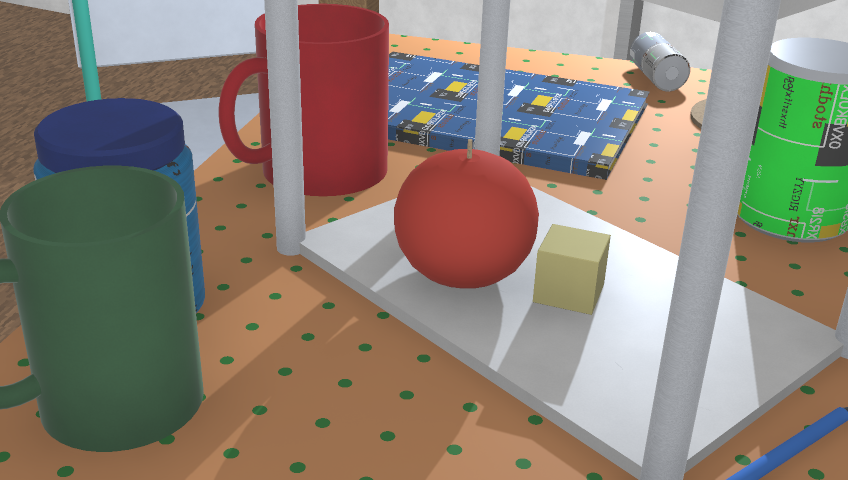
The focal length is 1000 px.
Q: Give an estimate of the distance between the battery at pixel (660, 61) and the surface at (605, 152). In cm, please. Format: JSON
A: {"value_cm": 16.9}
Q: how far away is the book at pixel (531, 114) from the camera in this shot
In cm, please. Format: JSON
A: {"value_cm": 76.4}
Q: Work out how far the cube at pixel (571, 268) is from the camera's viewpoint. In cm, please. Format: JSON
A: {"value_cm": 52.1}
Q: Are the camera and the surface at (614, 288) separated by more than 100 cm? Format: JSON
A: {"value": false}
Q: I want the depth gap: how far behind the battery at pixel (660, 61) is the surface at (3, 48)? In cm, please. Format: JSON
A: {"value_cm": 281.8}
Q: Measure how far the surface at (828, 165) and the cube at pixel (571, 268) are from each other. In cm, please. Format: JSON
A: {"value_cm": 18.7}
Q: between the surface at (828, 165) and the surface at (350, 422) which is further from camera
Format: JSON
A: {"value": "surface at (828, 165)"}
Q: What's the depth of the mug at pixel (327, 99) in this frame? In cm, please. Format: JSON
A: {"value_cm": 62.6}
